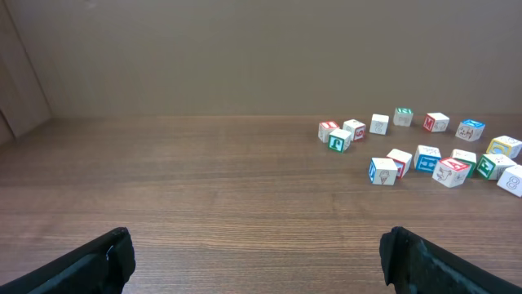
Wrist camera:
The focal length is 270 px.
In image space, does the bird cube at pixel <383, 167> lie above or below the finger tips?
The bird cube at pixel <383, 167> appears above the finger tips in the 2D image.
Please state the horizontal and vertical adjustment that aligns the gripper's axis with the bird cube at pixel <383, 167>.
Shift 175 millimeters right and 120 millimeters down.
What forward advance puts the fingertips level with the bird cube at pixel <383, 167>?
Still 257 millimeters.
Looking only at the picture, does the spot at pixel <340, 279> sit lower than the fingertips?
Yes.
